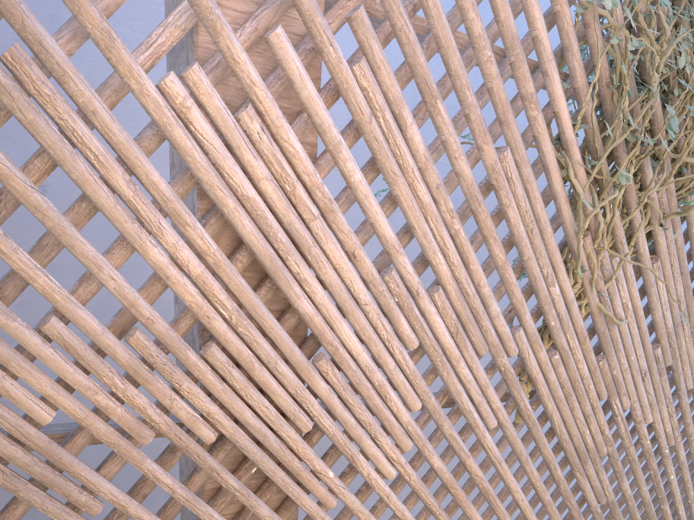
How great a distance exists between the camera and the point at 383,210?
147cm

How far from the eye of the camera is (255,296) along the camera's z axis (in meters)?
1.23

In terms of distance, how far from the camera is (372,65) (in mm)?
1369

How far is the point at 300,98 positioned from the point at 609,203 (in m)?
0.96

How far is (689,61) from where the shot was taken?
6.13ft

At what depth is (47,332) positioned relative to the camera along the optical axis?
3.36 feet

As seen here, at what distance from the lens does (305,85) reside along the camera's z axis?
4.18ft

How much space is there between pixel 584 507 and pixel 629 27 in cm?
329

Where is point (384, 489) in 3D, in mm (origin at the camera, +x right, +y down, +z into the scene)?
(91, 524, 1453)

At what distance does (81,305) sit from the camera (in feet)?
3.46

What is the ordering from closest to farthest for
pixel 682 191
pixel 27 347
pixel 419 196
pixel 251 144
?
pixel 27 347 → pixel 251 144 → pixel 419 196 → pixel 682 191

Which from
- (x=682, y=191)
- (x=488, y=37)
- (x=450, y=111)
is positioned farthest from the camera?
(x=450, y=111)

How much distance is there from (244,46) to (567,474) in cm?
157

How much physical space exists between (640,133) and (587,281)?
0.37 m

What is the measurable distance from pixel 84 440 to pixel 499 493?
1.26 m

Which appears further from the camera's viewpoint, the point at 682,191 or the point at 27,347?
the point at 682,191

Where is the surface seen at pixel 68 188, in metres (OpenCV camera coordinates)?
(-0.98, -0.22, 2.52)

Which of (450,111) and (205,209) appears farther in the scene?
(450,111)

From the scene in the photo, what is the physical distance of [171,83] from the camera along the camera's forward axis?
1134mm

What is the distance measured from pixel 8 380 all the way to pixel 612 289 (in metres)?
1.58

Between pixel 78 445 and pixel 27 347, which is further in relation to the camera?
pixel 78 445

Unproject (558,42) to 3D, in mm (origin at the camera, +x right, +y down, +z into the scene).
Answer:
(999, -943, 3586)

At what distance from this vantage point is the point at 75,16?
107 cm
